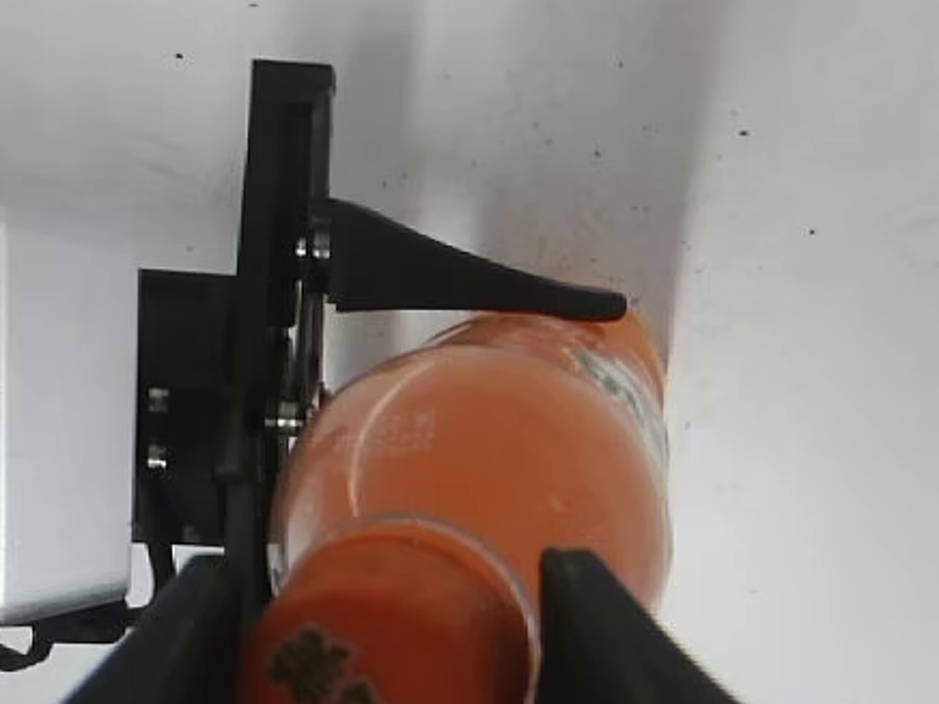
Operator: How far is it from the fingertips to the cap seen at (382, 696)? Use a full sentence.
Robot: The Euclidean distance from the gripper fingertips to the cap seen at (382, 696) is 20 mm.
